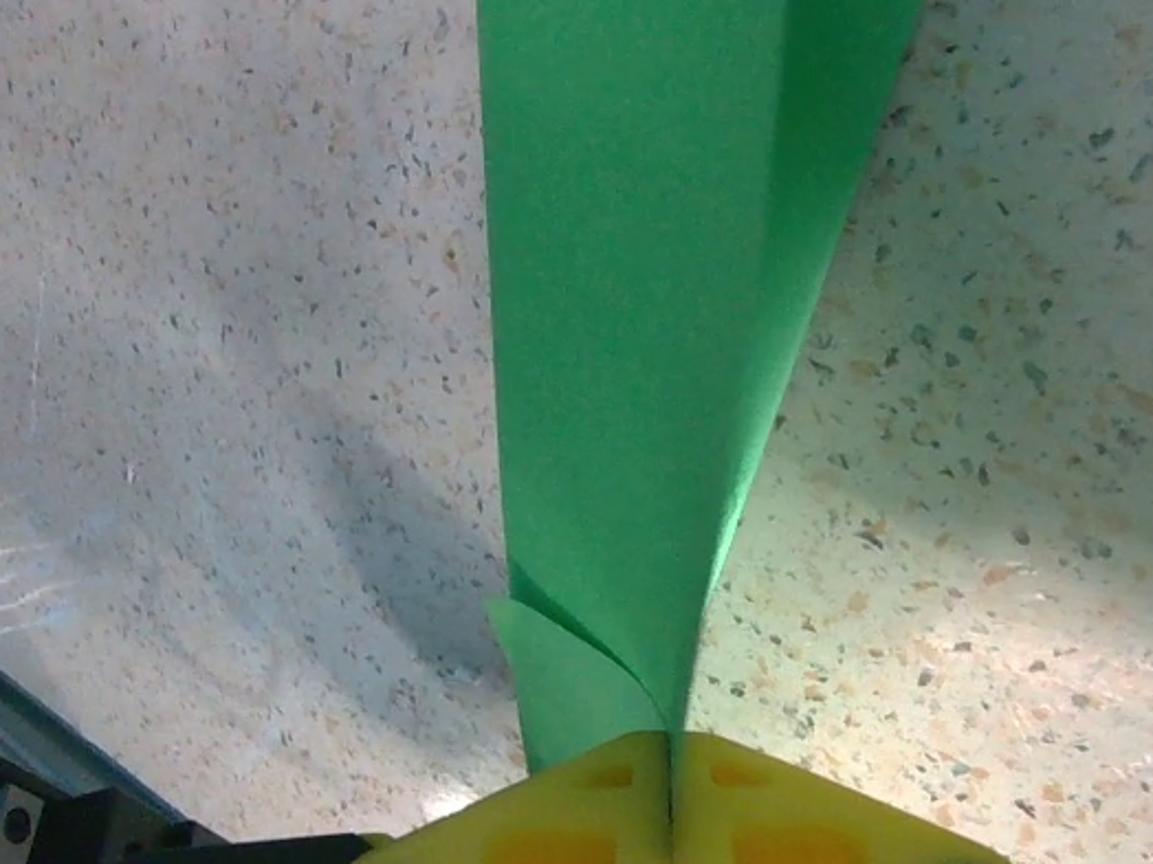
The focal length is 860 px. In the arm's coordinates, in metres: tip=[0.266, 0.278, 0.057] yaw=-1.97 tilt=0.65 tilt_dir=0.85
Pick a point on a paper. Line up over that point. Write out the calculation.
Paper: at (659, 251)
Spot straight below the gripper: (855, 617)
Gap right in the picture ≈ -0.029 m
Gap up in the picture ≈ 0.054 m
Picture right, in the arm's axes = (cos(yaw), sin(yaw)) = (cos(-1.97), sin(-1.97)) = (-0.389, -0.921)
Picture up, in the arm's axes = (-sin(yaw), cos(yaw)) = (0.921, -0.389)
Move = gap right × picture right + gap up × picture up = -0.029 × (-0.389, -0.921) + 0.054 × (0.921, -0.389) = (0.061, 0.006) m
Target = tip + move = (0.266, 0.278) + (0.061, 0.006) = (0.327, 0.284) m
Length of the move = √(0.061² + 0.006²) = 0.061 m
Lined up to begin with (within 0.02 m)? 0.061 ≥ 0.02, so no
